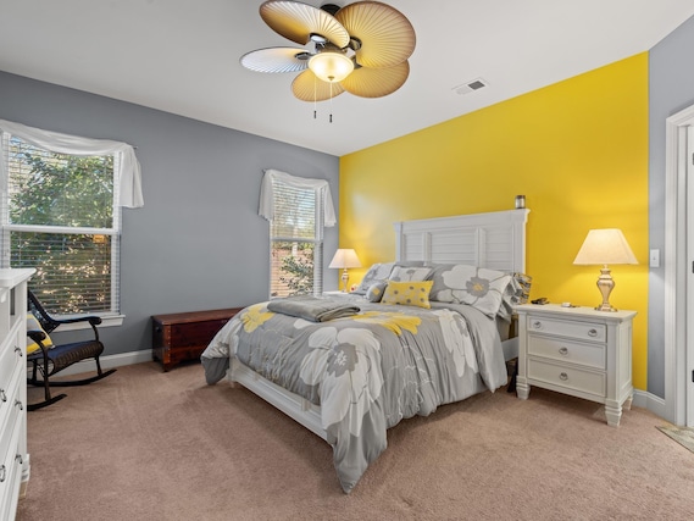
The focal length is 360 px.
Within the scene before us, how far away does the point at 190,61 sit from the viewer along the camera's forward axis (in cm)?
298

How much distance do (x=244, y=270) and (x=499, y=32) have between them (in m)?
3.55

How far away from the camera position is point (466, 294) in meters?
3.12

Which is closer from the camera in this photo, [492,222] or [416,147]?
[492,222]

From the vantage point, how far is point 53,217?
3.46m

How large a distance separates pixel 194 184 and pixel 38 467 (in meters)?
2.92

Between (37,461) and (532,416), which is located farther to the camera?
(532,416)

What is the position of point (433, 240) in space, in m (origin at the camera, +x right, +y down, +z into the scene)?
(1.00, -0.22, 4.11)

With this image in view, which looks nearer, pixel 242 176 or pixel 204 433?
pixel 204 433

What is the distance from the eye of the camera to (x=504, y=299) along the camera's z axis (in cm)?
304

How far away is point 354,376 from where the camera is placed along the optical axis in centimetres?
188

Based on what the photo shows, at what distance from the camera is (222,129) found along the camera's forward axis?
4383 mm

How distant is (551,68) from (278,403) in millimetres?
3370

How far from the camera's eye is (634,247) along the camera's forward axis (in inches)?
105

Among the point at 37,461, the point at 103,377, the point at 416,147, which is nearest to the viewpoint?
the point at 37,461

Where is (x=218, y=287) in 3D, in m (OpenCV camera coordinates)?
(-1.50, 0.32, 4.37)

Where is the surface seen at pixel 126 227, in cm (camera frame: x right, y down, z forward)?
(-222, -33, 378)

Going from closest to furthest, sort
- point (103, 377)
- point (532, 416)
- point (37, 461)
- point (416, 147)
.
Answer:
point (37, 461), point (532, 416), point (103, 377), point (416, 147)

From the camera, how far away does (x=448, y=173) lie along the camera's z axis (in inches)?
160

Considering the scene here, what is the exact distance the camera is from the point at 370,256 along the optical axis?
504 centimetres

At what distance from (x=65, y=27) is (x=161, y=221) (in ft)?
5.97

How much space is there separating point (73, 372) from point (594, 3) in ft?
16.5

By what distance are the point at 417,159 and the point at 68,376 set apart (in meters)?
4.23
